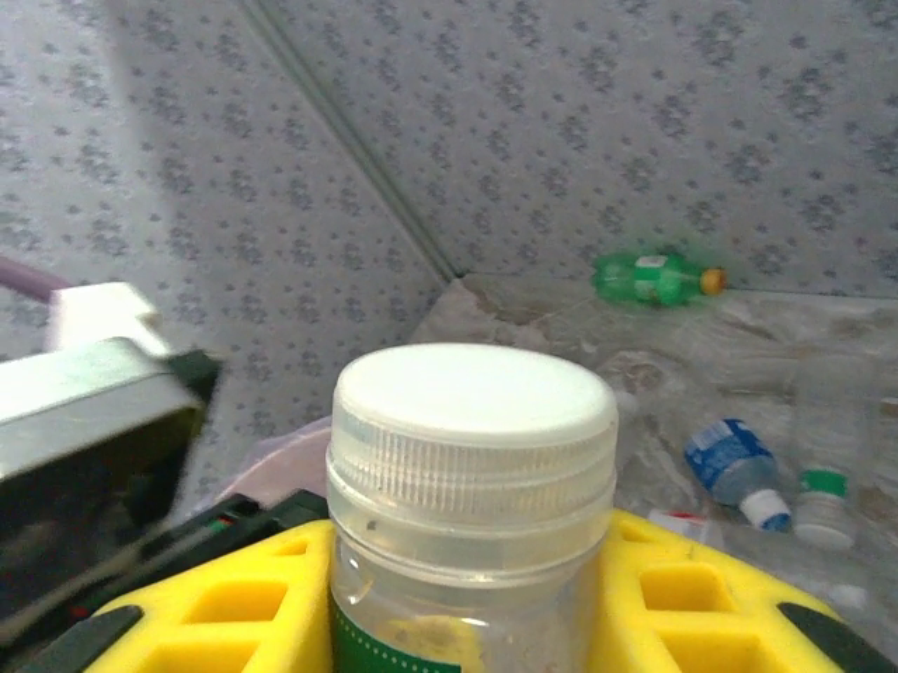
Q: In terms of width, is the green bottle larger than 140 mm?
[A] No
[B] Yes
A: [A]
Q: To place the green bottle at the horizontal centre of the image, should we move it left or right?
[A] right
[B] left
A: [B]
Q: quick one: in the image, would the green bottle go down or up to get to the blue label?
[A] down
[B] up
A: [A]
